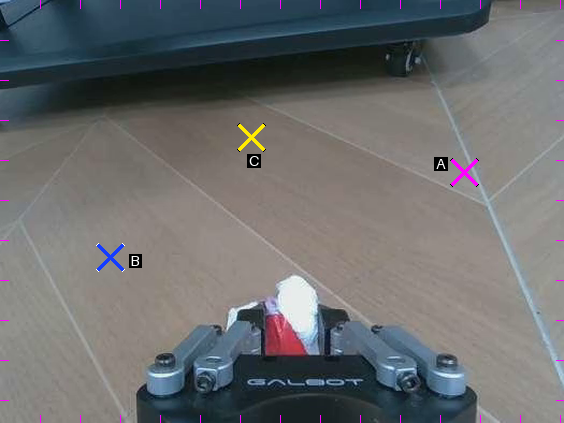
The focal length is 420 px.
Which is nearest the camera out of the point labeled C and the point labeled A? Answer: The nearer one is the point labeled A.
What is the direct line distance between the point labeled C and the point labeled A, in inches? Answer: Roughly 8.1 in.
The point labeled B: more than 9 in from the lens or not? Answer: Yep.
